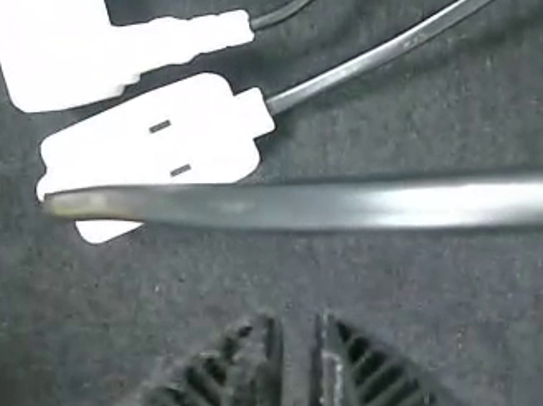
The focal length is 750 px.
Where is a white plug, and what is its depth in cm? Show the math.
Pixel: (188, 131)
Edge pixels: (43, 143), (273, 124)
Apparent size = sqrt((273 - 43)**2 + (143 - 124)**2) = 231 px
Physical size ~ 5.9 cm
Depth = focal length * physical size / apparent size = 750 * 5.9 / 231 = 19.2 cm
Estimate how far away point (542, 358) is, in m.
0.215
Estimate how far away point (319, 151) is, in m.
0.206
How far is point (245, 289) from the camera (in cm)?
21.5
